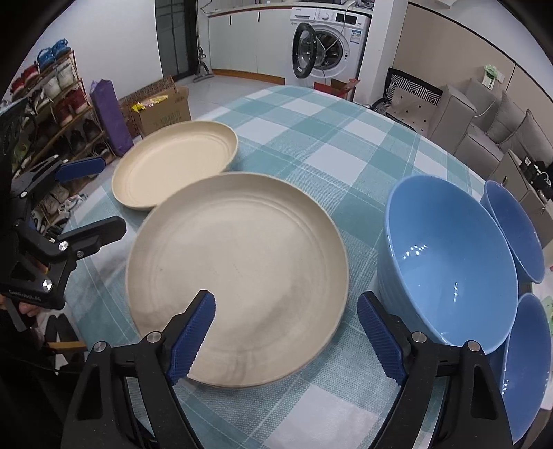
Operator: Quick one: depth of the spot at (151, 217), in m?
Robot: 0.177m.
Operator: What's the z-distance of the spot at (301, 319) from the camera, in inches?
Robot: 6.4in.
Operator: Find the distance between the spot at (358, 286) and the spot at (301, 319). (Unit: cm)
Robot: 6.8cm.
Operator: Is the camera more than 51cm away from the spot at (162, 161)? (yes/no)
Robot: No.
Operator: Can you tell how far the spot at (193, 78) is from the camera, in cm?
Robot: 176.7cm.
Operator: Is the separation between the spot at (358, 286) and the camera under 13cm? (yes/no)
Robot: No.
